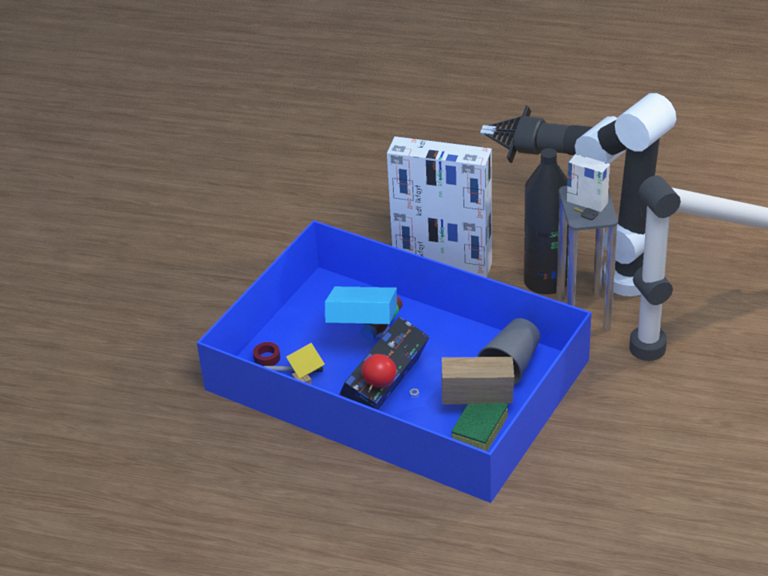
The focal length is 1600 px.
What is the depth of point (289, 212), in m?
3.371
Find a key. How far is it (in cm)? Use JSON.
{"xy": [587, 213], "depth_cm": 288.7}
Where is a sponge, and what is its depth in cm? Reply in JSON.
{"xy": [480, 424], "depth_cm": 282.5}
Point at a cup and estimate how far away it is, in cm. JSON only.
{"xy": [514, 345], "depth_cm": 290.2}
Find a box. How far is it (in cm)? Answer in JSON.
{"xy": [588, 182], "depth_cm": 286.6}
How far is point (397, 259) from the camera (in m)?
3.091
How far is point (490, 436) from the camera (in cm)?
281.4
